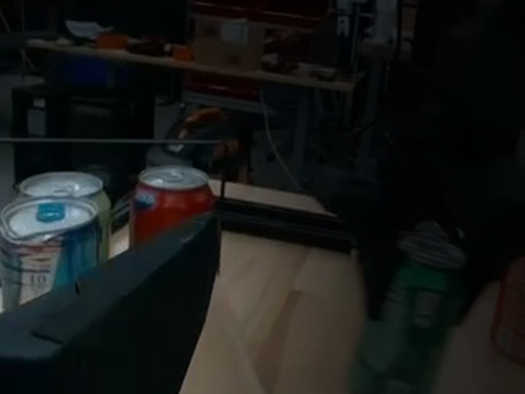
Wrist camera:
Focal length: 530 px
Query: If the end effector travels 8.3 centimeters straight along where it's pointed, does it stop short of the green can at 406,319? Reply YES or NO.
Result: YES
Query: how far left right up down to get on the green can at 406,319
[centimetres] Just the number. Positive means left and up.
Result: -3.4, -17.5
